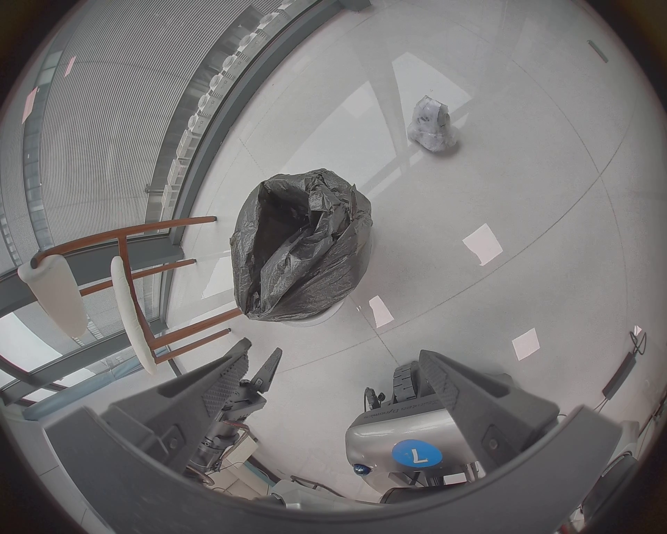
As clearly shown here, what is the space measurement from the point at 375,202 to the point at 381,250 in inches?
4.54

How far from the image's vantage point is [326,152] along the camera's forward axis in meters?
0.418

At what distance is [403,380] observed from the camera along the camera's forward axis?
14.14 inches

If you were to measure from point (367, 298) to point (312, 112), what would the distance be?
54.2cm

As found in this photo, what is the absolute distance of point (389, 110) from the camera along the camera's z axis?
325mm

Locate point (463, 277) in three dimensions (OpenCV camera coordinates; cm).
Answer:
(29.6, 2.0, 34.6)

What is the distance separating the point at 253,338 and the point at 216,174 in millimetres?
735

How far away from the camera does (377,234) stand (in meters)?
0.420

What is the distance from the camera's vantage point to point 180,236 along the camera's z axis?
85.6 centimetres

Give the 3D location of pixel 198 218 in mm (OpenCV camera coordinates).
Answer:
(-542, -204, 607)

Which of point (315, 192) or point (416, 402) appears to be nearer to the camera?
point (315, 192)

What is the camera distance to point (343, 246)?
195 mm

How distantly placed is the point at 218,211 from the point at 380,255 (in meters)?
0.673

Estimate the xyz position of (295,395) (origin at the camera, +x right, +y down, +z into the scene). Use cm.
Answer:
(-17.3, 58.7, 71.5)

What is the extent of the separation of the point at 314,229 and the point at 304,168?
33.9 cm

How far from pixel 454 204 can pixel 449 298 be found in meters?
0.212

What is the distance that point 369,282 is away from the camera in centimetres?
45.0

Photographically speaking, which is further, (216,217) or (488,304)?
(216,217)

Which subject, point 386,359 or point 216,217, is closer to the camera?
point 386,359

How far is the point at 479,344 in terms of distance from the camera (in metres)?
0.349

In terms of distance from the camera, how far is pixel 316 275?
0.657 ft

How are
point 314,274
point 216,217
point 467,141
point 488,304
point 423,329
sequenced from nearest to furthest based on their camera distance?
point 314,274 → point 467,141 → point 488,304 → point 423,329 → point 216,217

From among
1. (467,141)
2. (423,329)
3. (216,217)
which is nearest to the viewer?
(467,141)
